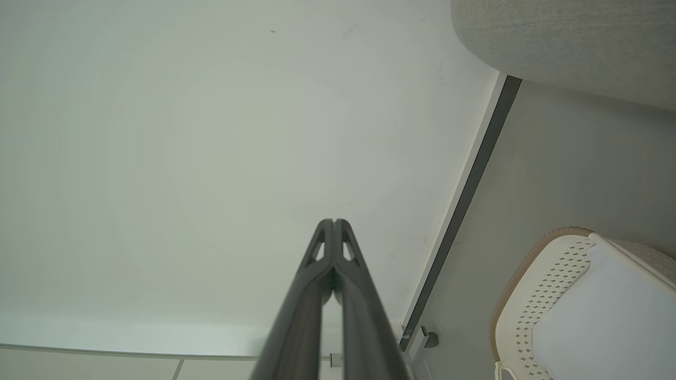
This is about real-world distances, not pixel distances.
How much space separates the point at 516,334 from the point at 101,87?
1.008 m

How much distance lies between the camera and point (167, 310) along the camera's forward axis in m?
0.973

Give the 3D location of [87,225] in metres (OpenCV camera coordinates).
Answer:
(-0.742, 0.042, 0.744)

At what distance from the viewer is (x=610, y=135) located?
41.6cm

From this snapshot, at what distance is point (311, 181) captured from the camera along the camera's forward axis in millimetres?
723

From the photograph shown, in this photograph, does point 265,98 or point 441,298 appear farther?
point 441,298

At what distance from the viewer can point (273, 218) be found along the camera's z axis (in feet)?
2.561

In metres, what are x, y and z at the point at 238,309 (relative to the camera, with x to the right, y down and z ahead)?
(-0.380, 0.382, 0.997)

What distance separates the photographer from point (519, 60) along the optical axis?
27.1 cm

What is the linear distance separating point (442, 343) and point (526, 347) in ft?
1.587

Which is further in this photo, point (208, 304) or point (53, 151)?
point (208, 304)

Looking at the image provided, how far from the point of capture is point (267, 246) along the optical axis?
83.8 centimetres

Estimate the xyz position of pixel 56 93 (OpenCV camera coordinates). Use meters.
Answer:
(-0.638, -0.267, 0.549)

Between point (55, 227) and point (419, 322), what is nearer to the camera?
point (55, 227)

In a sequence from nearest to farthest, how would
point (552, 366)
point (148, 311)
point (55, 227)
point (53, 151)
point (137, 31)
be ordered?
point (552, 366)
point (137, 31)
point (53, 151)
point (55, 227)
point (148, 311)

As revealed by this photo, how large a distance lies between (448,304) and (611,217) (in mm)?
569

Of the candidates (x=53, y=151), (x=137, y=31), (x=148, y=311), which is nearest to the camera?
(x=137, y=31)

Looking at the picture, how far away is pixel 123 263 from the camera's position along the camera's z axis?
832 millimetres

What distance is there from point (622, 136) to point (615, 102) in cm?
6.0

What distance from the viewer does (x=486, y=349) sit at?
68.3 cm

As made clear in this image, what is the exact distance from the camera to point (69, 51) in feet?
1.673

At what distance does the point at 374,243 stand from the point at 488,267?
0.334 m

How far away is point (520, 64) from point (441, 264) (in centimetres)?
74.9
